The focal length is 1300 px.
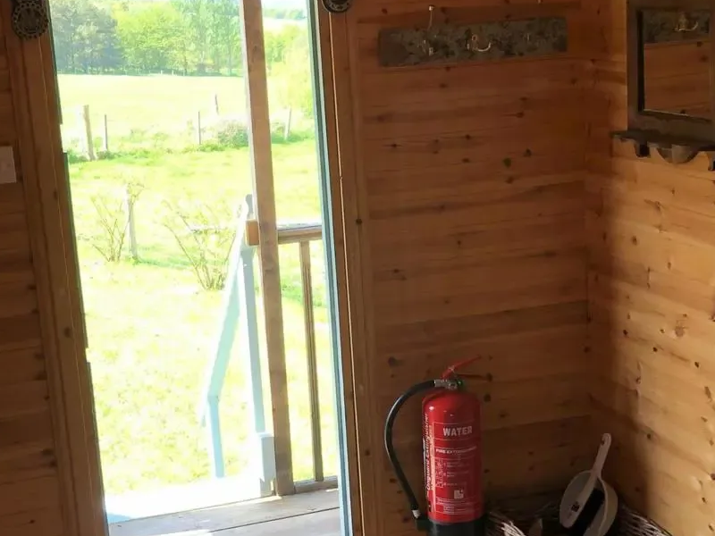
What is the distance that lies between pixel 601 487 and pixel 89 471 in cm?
168

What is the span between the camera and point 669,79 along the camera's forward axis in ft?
12.5

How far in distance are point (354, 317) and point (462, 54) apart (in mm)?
892

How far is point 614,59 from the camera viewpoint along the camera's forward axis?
4.09 m

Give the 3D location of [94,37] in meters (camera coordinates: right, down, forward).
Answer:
(-1.06, -0.93, 5.25)

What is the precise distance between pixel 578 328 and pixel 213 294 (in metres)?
2.76

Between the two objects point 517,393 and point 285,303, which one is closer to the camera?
point 517,393

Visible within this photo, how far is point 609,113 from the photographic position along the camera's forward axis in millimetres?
4162

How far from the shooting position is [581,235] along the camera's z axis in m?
4.35

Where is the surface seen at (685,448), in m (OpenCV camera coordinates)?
(1.00, 0.55, 3.98)

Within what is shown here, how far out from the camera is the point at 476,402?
4.16 metres

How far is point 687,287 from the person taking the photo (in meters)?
3.86

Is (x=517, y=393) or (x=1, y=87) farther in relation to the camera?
(x=517, y=393)

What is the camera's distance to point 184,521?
5181mm

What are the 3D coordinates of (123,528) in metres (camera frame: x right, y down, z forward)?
(-0.93, 1.04, 5.15)

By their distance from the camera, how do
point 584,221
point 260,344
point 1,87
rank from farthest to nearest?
point 260,344 → point 584,221 → point 1,87

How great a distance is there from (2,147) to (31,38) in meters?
0.32

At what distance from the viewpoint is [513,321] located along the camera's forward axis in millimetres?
4321

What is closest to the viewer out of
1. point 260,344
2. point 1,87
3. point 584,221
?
point 1,87

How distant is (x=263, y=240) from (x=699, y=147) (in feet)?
6.35

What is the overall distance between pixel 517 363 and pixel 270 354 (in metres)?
1.26

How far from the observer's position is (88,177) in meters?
6.45

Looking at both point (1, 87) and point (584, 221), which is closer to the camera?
point (1, 87)
